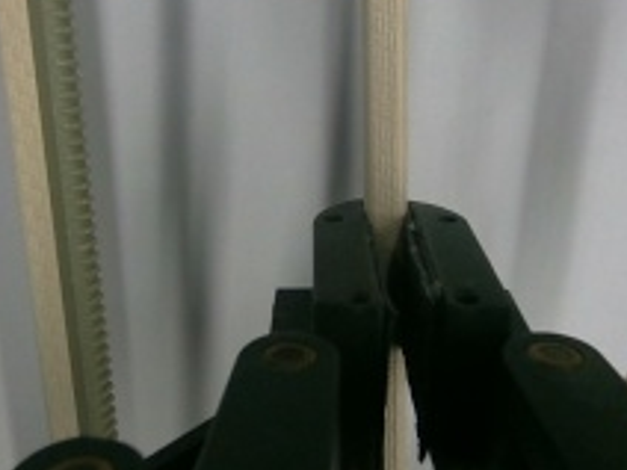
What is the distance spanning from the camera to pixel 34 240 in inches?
3.94

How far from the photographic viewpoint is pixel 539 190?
162mm

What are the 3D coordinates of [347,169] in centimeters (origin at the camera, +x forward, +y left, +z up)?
(14.0, -0.8, 1.4)

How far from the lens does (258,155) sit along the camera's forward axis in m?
0.134

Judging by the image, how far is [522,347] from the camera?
70mm

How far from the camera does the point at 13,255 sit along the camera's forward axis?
0.118m

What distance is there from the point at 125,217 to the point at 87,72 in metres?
0.034

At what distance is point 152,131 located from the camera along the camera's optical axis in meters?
0.126

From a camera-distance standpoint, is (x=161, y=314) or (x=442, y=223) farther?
(x=161, y=314)

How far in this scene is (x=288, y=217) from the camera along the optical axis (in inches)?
5.49

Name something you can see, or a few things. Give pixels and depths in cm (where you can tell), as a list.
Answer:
- hanger [385, 84]
- toothed bar [57, 158]: 9.8 cm

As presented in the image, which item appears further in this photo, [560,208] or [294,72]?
[560,208]

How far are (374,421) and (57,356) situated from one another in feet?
0.180

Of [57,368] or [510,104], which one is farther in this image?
[510,104]

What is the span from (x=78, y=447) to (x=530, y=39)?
13.7 centimetres

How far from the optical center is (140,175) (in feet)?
0.416

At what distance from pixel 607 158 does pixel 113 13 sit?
129 millimetres

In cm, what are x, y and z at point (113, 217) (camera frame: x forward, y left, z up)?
(12.5, 3.9, 0.4)
